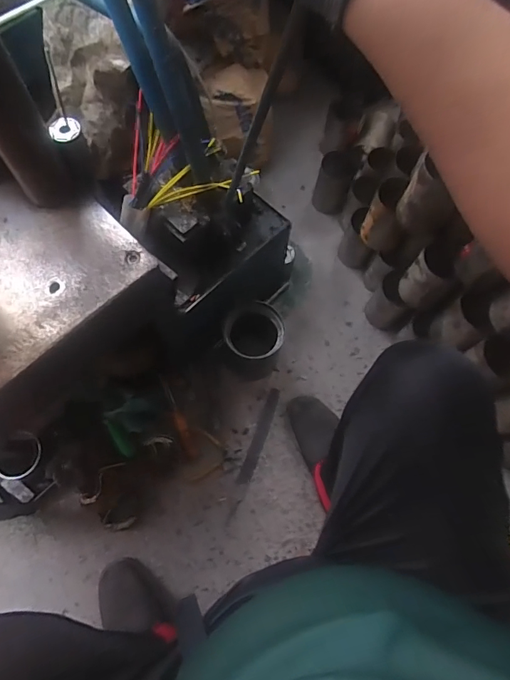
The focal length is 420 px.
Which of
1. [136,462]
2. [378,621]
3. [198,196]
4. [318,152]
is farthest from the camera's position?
[318,152]

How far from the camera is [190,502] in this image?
85.2 cm

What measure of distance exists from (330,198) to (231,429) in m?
0.635

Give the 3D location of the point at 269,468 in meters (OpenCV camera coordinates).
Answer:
(0.030, 0.274, 0.894)

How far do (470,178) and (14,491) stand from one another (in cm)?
90.4

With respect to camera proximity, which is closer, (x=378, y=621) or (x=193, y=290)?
(x=378, y=621)

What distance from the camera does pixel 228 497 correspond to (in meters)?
0.865

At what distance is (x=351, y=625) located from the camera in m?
0.311

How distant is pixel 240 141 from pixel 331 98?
293 mm

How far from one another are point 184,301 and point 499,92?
56.2cm

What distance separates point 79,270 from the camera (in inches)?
21.04

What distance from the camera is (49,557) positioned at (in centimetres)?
80.1

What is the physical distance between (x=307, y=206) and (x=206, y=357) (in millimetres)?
496

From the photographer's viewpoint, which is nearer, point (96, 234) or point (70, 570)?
point (96, 234)

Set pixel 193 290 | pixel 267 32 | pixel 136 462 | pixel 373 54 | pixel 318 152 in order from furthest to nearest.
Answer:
pixel 318 152 > pixel 267 32 > pixel 136 462 > pixel 193 290 > pixel 373 54

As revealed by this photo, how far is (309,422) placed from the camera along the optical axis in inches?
34.73

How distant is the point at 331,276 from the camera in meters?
1.060

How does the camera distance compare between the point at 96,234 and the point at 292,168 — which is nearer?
the point at 96,234

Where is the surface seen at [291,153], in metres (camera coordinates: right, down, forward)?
(0.107, -0.556, 1.242)

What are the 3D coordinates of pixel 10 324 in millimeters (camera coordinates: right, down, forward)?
(-296, -19, 506)

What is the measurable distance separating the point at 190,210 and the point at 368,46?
0.465 meters

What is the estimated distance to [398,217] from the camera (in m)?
0.806

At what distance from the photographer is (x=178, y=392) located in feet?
2.947
